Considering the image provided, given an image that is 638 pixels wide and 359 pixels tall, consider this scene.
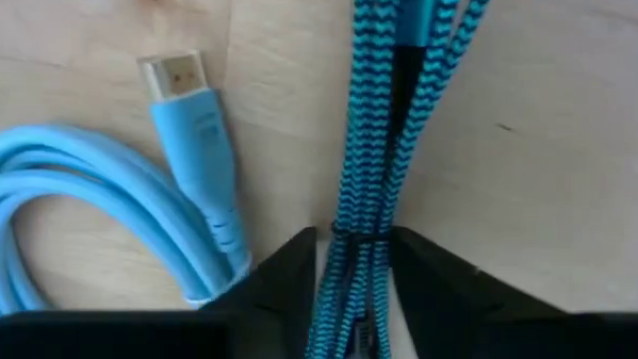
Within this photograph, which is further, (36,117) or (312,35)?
(36,117)

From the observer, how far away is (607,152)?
79mm

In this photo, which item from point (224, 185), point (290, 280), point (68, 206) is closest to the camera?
point (290, 280)

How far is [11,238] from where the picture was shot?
0.12 meters

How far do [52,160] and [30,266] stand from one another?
0.199 ft

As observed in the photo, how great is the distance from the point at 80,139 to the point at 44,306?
0.09m

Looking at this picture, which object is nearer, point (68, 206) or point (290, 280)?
point (290, 280)

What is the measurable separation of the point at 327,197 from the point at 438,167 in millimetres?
31

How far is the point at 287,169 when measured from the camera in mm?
96

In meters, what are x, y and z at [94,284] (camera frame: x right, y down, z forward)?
(-0.086, 0.040, 0.132)

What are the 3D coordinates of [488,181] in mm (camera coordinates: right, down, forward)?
(43, 1, 87)

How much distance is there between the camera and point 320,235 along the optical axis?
105mm

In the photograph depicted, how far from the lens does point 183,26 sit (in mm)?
81

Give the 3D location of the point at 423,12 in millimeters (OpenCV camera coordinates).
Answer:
(22, -35, 72)

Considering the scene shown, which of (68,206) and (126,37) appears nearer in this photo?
(126,37)

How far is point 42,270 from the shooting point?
132 mm

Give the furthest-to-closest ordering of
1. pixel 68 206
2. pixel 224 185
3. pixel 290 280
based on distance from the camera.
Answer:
pixel 68 206
pixel 224 185
pixel 290 280

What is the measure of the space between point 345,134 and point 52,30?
8.0 cm

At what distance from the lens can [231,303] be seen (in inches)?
2.37

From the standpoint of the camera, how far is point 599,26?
0.07m

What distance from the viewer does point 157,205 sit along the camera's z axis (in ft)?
0.31

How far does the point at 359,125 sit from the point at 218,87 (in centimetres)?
3.7

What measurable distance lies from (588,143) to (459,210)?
33mm
